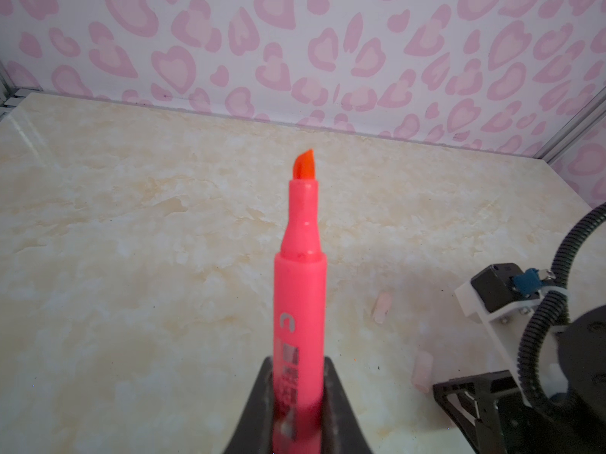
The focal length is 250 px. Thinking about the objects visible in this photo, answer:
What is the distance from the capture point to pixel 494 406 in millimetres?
176

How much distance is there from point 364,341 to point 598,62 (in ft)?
2.391

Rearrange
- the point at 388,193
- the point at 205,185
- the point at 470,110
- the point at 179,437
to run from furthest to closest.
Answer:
the point at 470,110
the point at 388,193
the point at 205,185
the point at 179,437

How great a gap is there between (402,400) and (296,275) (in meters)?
0.270

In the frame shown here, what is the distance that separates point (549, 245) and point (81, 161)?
30.35 inches

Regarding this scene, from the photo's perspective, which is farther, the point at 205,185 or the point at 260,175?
the point at 260,175

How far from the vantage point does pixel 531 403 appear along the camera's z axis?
0.167 metres

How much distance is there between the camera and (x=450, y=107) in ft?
1.878

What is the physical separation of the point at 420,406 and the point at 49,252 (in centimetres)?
42.5

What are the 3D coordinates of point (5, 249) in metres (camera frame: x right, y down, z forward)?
(-0.320, 0.022, 0.262)

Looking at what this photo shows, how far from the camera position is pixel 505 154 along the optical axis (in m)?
0.690

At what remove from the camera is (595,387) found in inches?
4.39

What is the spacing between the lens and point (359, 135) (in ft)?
1.888

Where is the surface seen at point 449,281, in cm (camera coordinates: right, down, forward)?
(20.6, 7.3, 36.8)

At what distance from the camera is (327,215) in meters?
0.392

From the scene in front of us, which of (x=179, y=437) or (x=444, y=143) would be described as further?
(x=444, y=143)

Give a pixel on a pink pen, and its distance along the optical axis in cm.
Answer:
(299, 290), 6.6 cm

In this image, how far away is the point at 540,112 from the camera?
1.999 feet
